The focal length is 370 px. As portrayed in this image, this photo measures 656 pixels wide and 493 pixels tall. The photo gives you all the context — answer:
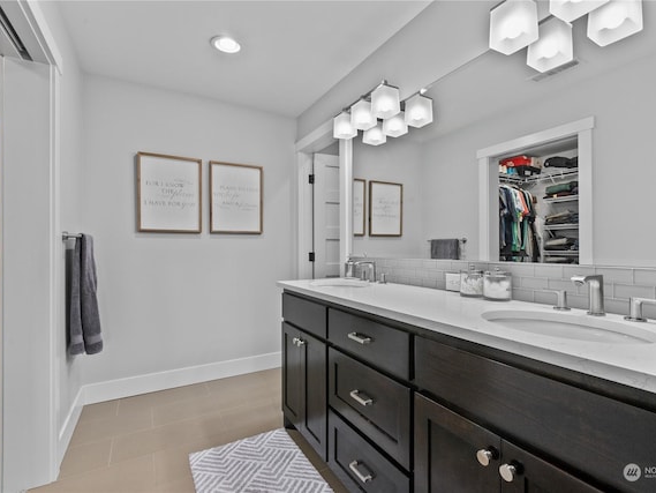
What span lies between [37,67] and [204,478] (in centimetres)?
201

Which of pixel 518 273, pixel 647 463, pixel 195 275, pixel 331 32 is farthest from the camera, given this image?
pixel 195 275

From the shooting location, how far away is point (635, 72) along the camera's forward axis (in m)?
1.10

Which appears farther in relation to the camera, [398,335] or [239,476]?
[239,476]

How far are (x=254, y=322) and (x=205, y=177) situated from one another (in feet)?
4.17

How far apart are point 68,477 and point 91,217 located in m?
1.58

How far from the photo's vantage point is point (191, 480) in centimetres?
170

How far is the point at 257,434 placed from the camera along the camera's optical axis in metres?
2.09

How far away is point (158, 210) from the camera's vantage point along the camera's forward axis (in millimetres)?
2765

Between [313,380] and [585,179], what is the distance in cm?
139

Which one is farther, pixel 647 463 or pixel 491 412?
pixel 491 412

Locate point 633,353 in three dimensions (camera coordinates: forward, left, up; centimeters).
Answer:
(68, -59, -21)

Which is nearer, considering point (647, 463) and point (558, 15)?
point (647, 463)

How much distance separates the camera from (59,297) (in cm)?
182

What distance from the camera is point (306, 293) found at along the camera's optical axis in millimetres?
1842

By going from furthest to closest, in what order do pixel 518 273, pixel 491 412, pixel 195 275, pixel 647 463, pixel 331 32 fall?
1. pixel 195 275
2. pixel 331 32
3. pixel 518 273
4. pixel 491 412
5. pixel 647 463

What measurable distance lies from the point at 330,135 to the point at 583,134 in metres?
1.85

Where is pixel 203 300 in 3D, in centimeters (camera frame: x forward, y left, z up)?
(296, 99, -43)

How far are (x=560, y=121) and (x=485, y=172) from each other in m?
0.36

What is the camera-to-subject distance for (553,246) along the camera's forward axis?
133 cm

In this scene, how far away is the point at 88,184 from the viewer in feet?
8.43

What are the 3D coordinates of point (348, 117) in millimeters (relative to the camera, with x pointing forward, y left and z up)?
(2506, -145, 887)

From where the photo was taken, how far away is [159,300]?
2805mm
